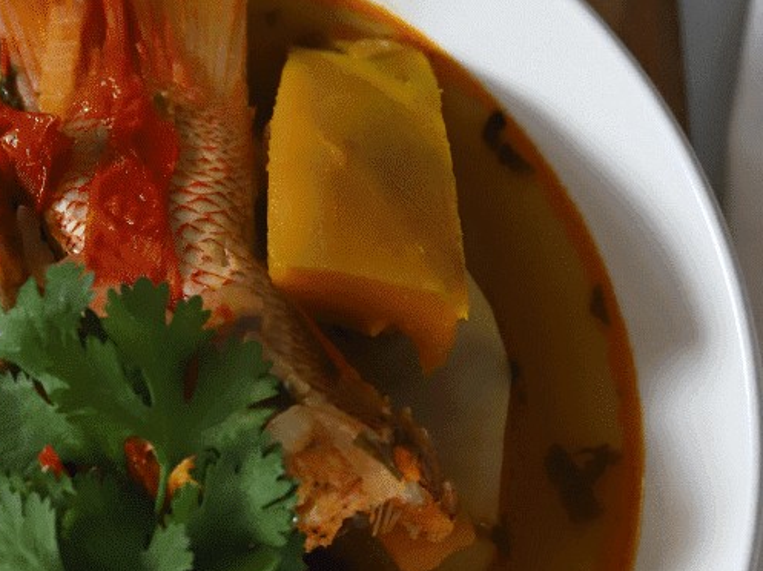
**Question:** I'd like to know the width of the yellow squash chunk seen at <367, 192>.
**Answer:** 3.2 centimetres

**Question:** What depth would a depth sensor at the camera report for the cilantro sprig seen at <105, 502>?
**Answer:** 41.6 centimetres

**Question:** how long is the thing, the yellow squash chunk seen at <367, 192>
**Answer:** 5.8 centimetres

